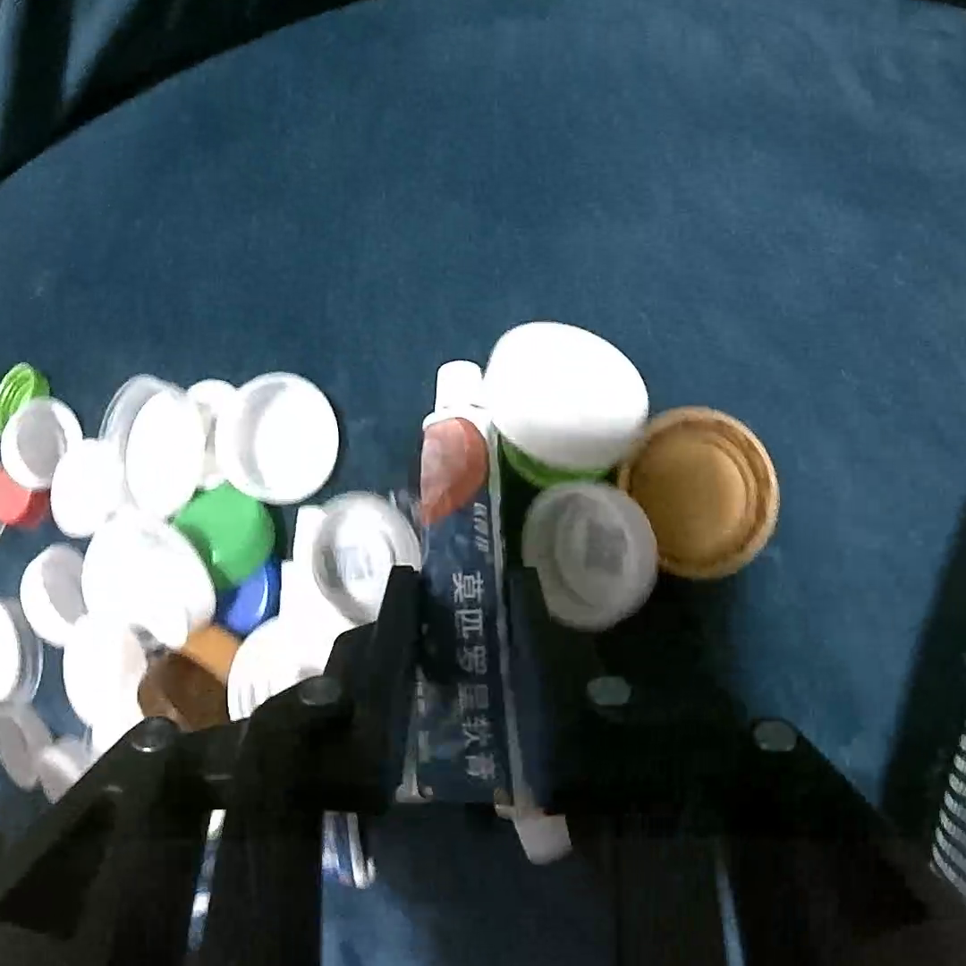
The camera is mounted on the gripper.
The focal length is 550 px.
Find the distance between the white cap at pixel (569, 396) and the camera. No need to be exact. Don't guess: give "skip" if it isn't shown.
=> 130 millimetres
How far into the scene is the gold cap at pixel (702, 495), counting from the camera? No need to be exact. Don't guess: give "skip" if it isn't shown.
=> 127 millimetres
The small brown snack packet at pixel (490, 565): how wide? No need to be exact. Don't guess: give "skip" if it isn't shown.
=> skip
